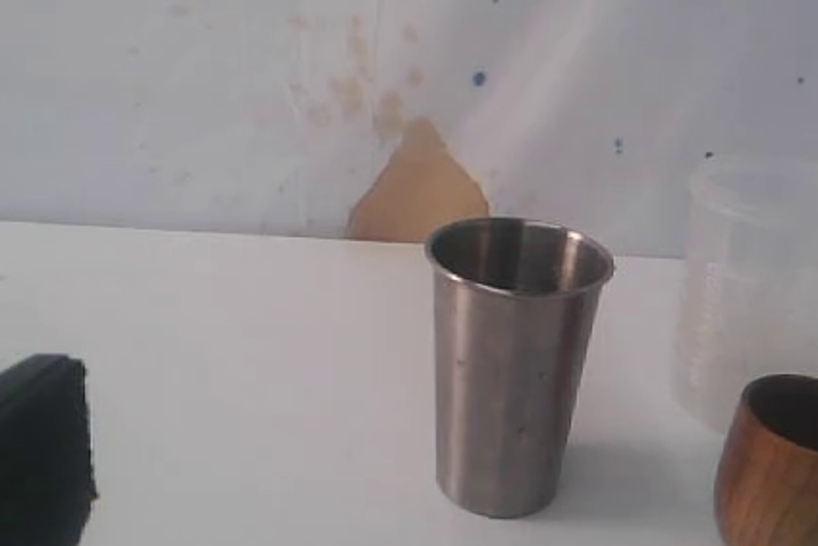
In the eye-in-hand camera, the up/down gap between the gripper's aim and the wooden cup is 19.0 cm down.
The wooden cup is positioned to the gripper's right.
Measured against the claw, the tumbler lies right.
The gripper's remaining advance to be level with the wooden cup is 21.6 cm.
